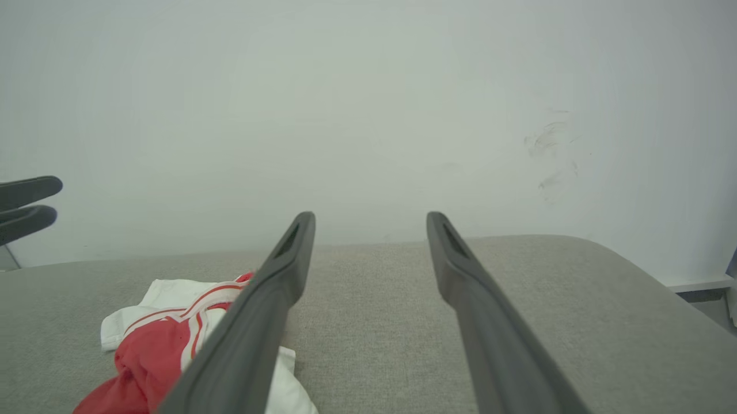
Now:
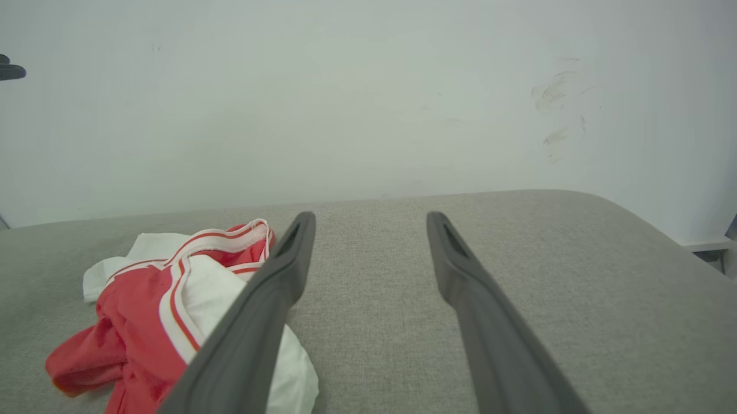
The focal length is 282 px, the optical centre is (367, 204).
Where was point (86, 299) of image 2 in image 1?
[103, 347]
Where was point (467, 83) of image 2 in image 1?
[463, 133]
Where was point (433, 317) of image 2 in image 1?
[434, 371]
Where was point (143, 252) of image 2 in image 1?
[158, 299]
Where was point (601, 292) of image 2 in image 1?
[595, 344]
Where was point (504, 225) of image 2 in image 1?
[501, 274]
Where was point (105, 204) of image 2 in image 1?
[115, 243]
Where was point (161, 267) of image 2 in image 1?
[179, 318]
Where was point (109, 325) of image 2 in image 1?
[130, 377]
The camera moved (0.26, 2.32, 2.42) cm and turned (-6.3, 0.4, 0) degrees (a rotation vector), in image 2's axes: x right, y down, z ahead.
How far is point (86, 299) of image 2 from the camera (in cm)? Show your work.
In image 1: (103, 347)
Lens distortion: too large to triangulate
Estimated depth ≈ 26.0 cm
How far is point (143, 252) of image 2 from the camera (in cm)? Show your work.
In image 1: (158, 299)
Lens distortion: small
Without the rotation = (158, 299) rotated by (6.3, -0.4, 0) degrees = (161, 266)
Shift in x = 161 - 143 = 18 px
Pixels from centre = 161 - 367 = -206 px
Depth = (focal length × move right - pixels from centre × move ahead) / shift = (282 × 0.26 - (-206) × 2.42) / 18 = (73.32 - (-498.52)) / 18 = 571.84 / 18 = 31.8 cm
